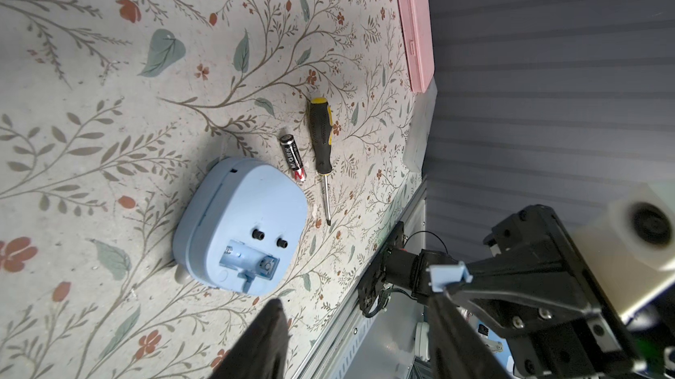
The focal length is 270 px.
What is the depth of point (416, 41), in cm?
50.4
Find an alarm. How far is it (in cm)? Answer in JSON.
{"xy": [240, 225], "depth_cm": 18.8}
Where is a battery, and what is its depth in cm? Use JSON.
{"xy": [293, 158], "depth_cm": 27.0}
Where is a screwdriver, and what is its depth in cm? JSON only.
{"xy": [320, 137], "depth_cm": 29.4}
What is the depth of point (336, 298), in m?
0.395
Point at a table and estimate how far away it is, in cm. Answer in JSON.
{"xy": [92, 149], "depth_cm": 14.6}
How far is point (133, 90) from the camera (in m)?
0.159
